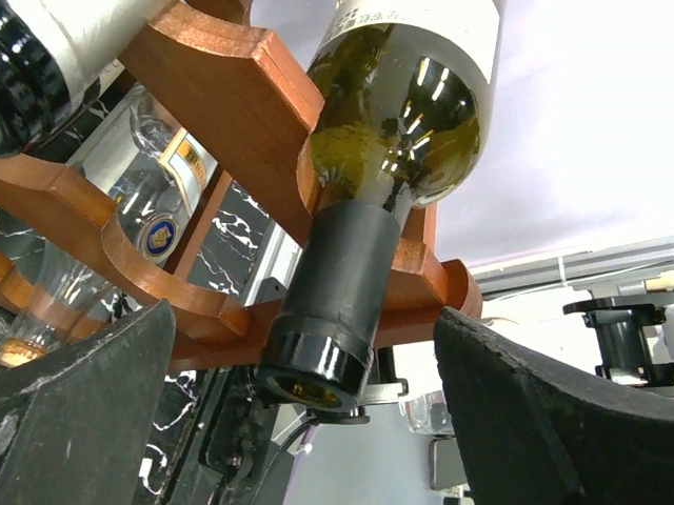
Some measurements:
<question>Are the camera and the spot at [355, 359] separated by more than 6.2 in?</question>
<answer>No</answer>
<question>depth from camera for the spot at [233, 262]
(in inches)</question>
<answer>I'd say 18.0 in.</answer>
<question>need distance the spot at [355, 359] to the spot at [233, 262]
(in inches)</question>
<answer>~14.0 in</answer>
<question>please estimate depth for the spot at [173, 283]
(in inches)</question>
<answer>9.0 in or so.</answer>
<question>In this picture, how far from the camera is the spot at [273, 411]? (in inches)</question>
<answer>It's roughly 17.4 in from the lens.</answer>
